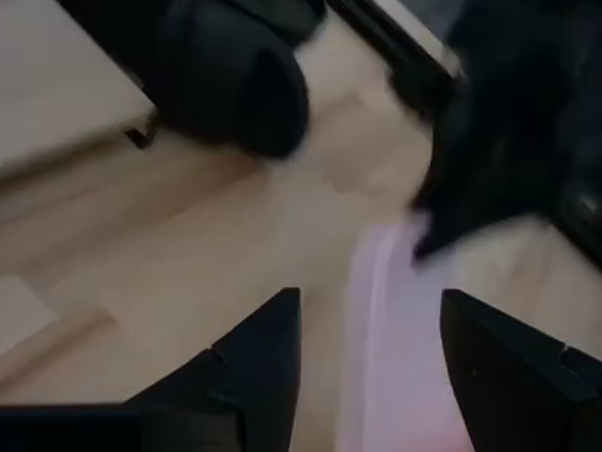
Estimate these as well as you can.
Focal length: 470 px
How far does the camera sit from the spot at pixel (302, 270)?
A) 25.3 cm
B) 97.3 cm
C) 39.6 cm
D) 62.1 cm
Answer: C)
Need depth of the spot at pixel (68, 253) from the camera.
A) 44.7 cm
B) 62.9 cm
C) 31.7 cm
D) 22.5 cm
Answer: C)
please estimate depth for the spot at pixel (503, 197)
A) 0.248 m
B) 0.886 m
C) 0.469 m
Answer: A)
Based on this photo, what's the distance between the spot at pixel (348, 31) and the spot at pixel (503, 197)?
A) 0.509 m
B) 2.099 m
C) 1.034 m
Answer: A)
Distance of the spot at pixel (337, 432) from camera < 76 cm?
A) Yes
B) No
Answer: A)
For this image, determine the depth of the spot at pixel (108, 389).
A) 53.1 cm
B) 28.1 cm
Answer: B)
